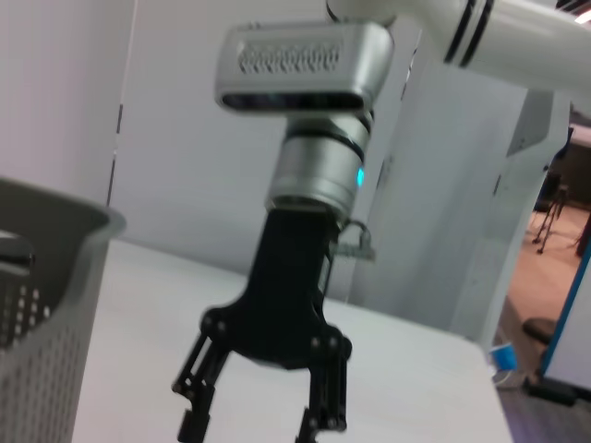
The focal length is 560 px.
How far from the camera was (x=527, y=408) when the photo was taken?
7.264ft

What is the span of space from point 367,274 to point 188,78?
15.71 inches

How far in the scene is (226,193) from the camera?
851 mm

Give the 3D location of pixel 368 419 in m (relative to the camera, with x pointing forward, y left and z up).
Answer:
(0.548, -0.076, -0.188)

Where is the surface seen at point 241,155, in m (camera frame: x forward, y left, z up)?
(0.836, 0.072, 0.105)

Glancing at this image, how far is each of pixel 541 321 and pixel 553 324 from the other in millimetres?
68

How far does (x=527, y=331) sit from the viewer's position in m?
2.964

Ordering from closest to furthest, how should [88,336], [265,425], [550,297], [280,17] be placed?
[88,336] < [265,425] < [280,17] < [550,297]

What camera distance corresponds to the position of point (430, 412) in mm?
588

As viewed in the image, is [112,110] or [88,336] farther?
[112,110]

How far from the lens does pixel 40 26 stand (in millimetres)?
667

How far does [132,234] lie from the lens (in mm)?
878

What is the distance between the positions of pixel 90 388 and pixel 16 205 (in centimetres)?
19.7

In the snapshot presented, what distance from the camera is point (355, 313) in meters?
0.800

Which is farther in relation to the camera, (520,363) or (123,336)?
(520,363)

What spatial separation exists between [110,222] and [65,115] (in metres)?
0.485

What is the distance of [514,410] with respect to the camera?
7.161 feet

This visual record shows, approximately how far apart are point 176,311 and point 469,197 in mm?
515

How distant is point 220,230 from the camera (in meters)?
0.865

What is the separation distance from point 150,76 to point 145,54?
30 mm

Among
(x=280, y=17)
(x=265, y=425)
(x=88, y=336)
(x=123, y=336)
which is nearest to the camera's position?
(x=88, y=336)

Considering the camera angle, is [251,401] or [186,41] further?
[186,41]

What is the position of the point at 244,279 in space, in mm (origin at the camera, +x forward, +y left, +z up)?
(832, 67, -79)
